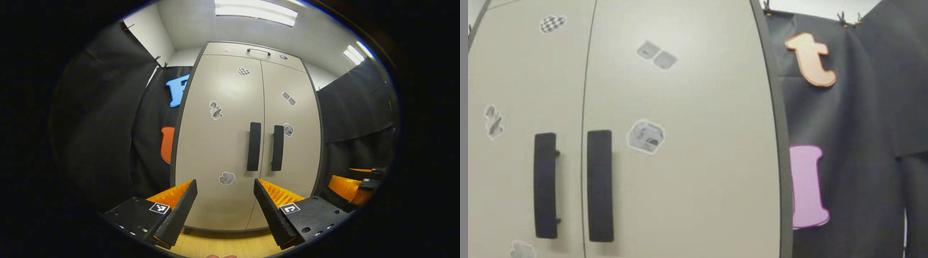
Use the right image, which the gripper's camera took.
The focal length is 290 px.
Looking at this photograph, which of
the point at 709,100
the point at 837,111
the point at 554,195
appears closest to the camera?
the point at 554,195

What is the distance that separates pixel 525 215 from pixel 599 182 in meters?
0.140

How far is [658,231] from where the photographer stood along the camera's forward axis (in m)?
0.321

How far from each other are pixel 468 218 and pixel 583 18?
41.9 cm

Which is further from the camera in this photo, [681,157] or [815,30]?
[815,30]

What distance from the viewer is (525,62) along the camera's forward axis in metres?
0.385

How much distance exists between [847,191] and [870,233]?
0.222 m

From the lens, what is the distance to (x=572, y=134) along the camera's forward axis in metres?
0.354

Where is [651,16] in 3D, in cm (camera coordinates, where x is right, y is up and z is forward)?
(-6.8, 20.9, 41.3)

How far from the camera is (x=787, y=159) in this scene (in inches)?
13.92

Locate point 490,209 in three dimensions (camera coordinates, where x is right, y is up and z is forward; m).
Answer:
(-0.306, -0.124, 0.314)

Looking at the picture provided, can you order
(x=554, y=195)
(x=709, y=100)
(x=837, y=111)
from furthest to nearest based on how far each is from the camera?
(x=837, y=111)
(x=709, y=100)
(x=554, y=195)

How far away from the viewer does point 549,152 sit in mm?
314

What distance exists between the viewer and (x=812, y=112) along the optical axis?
0.955m

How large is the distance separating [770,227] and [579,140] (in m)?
0.285

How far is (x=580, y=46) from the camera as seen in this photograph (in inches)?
15.66

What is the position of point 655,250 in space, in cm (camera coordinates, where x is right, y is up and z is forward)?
(-5.1, -17.1, 31.4)

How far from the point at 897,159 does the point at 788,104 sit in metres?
0.519

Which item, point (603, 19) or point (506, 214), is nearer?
point (506, 214)

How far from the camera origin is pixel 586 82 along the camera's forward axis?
14.76 inches

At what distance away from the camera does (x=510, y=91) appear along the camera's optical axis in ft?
1.206

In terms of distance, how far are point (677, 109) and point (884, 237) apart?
40.30 inches
